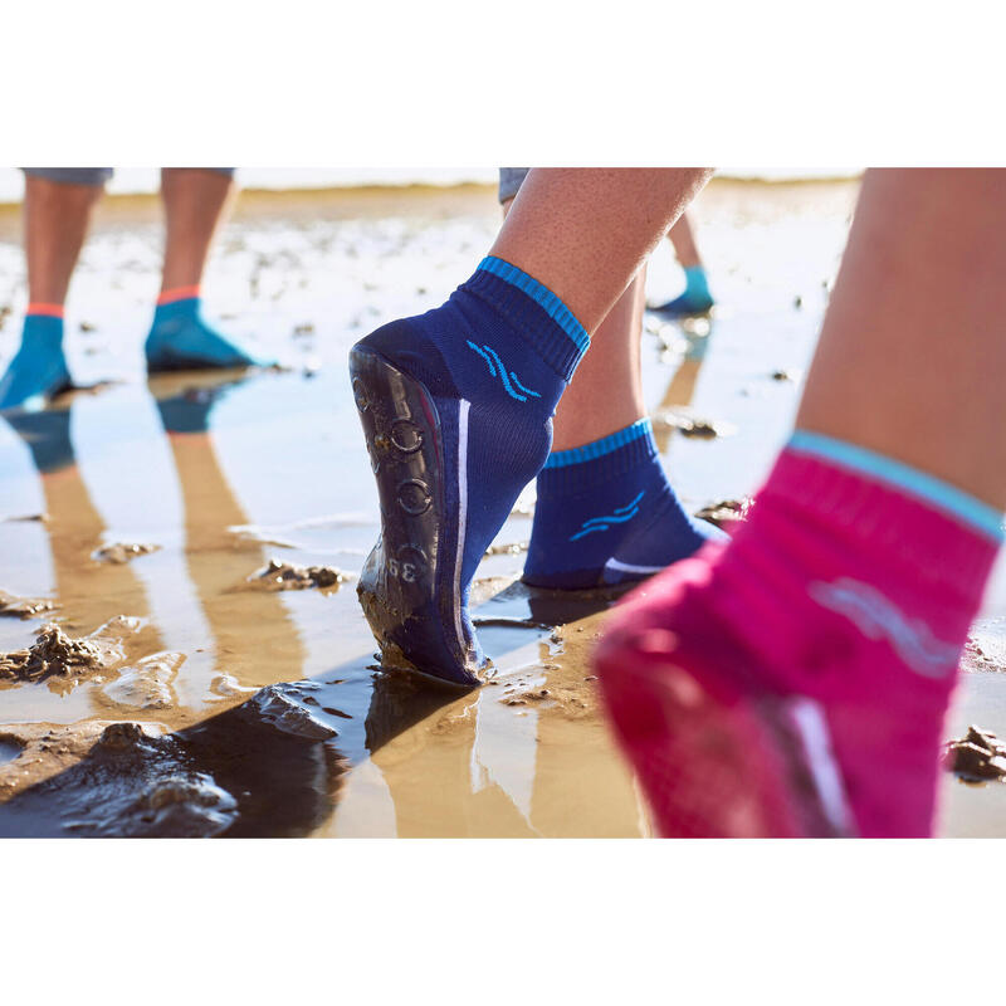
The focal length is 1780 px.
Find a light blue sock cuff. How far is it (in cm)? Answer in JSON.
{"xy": [538, 298], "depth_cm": 107.1}
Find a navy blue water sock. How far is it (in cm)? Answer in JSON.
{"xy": [455, 453], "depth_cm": 109.8}
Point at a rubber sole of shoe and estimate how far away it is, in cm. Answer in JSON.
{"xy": [410, 528], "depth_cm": 110.8}
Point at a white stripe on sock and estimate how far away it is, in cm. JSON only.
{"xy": [462, 509], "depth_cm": 111.1}
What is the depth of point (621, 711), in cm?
79.4
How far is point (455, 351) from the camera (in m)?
1.087
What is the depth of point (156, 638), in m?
1.276
